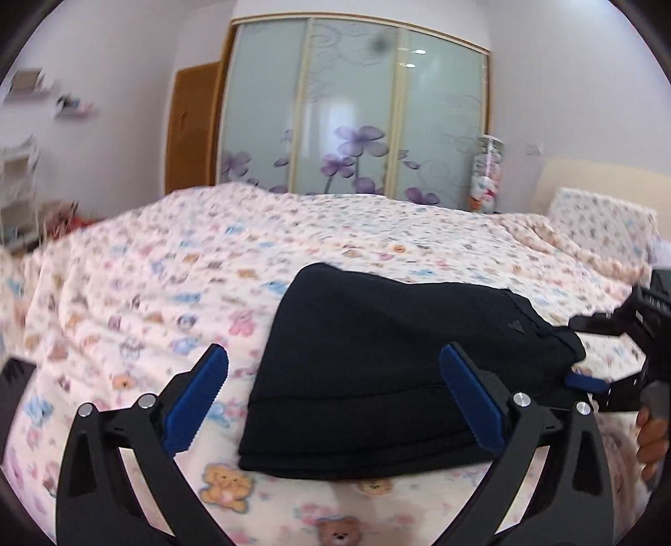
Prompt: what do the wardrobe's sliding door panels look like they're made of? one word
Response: Glass

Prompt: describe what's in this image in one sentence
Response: A folded black garment lies on a bed with a cartoon-animal print cover, with black and blue gripper fingers in front of it and a wardrobe with flower-patterned sliding doors behind.

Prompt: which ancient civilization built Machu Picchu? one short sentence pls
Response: The Inca built Machu Picchu.

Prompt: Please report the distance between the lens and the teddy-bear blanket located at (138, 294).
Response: 31 cm

